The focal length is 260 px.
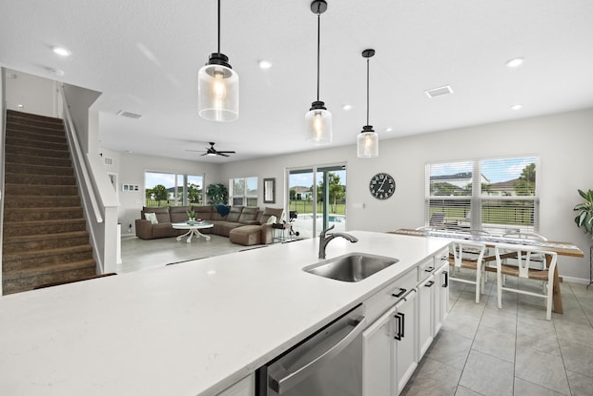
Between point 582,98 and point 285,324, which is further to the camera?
point 582,98

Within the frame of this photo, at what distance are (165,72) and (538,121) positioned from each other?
217 inches

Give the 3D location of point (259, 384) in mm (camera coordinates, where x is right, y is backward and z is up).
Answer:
(-104, -736, -529)

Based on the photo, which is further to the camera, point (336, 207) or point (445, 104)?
point (336, 207)

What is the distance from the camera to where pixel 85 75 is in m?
2.93

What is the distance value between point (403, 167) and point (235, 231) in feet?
14.5

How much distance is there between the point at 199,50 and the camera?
96.0 inches

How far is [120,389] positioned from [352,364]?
0.88 metres

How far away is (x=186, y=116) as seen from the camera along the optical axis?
4.45m

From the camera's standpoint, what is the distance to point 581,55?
2488 millimetres

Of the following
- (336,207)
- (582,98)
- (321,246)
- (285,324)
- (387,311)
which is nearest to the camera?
(285,324)

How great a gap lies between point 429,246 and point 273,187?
6556mm

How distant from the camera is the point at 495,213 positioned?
4713 mm

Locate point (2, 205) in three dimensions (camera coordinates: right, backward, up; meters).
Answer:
(-3.76, -3.30, -0.10)

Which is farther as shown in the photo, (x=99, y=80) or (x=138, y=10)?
(x=99, y=80)

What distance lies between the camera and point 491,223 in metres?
4.75

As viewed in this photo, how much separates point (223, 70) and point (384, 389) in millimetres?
1902

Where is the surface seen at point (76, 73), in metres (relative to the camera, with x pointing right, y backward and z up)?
(-2.43, -2.87, 1.37)

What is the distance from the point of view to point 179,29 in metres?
2.13

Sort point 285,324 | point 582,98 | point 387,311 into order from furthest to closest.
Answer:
point 582,98
point 387,311
point 285,324

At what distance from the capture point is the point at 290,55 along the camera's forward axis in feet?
8.27

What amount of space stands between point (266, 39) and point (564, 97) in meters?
4.01

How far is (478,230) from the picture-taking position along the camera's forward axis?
4445 millimetres
